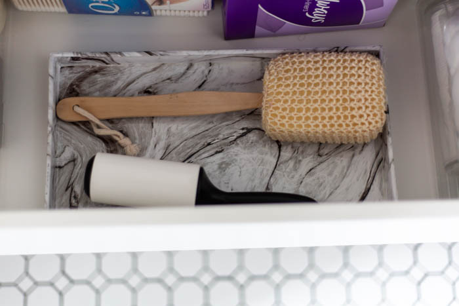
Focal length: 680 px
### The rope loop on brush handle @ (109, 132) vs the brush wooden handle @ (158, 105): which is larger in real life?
brush wooden handle

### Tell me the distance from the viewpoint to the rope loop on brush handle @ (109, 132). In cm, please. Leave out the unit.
65.1

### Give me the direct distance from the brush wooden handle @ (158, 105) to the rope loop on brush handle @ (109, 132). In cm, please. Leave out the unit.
5.4

